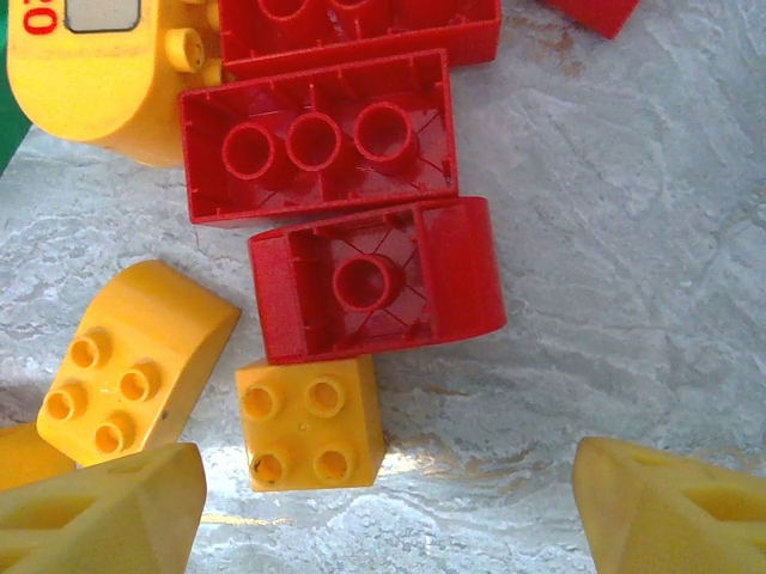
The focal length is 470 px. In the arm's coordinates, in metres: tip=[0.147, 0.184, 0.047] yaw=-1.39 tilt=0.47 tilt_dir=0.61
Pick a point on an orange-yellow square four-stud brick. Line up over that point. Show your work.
Orange-yellow square four-stud brick: pixel (311, 421)
Going straight down, the gripper lands at: (415, 414)
Offset right in the image ≈ -0.023 m
Offset up in the image ≈ 0.002 m
Image right, in the arm's axes = (cos(yaw), sin(yaw)) = (cos(-1.39), sin(-1.39)) = (0.180, -0.984)
Image up, in the arm's axes = (-sin(yaw), cos(yaw)) = (0.984, 0.180)
Move = offset right × image right + offset up × image up = -0.023 × (0.180, -0.984) + 0.002 × (0.984, 0.180) = (-0.002, 0.023) m
New position = tip + move = (0.147, 0.184) + (-0.002, 0.023) = (0.145, 0.207) m
Length of the move = √((-0.002)² + 0.023²) = 0.023 m
Lined up already (within 0.02 m)? 0.023 ≥ 0.02, so no
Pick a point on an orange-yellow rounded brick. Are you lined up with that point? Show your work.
Orange-yellow rounded brick: pixel (132, 365)
Going straight down, the gripper lands at: (415, 414)
Offset right in the image ≈ -0.070 m
Offset up in the image ≈ 0.016 m
Image right, in the arm's axes = (cos(yaw), sin(yaw)) = (cos(-1.39), sin(-1.39)) = (0.180, -0.984)
Image up, in the arm's axes = (-sin(yaw), cos(yaw)) = (0.984, 0.180)
Move = offset right × image right + offset up × image up = -0.070 × (0.180, -0.984) + 0.016 × (0.984, 0.180) = (0.003, 0.072) m
New position = tip + move = (0.147, 0.184) + (0.003, 0.072) = (0.150, 0.256) m
Length of the move = √(0.003² + 0.072²) = 0.072 m
Lined up (within 0.02 m)? 0.072 ≥ 0.02, so no
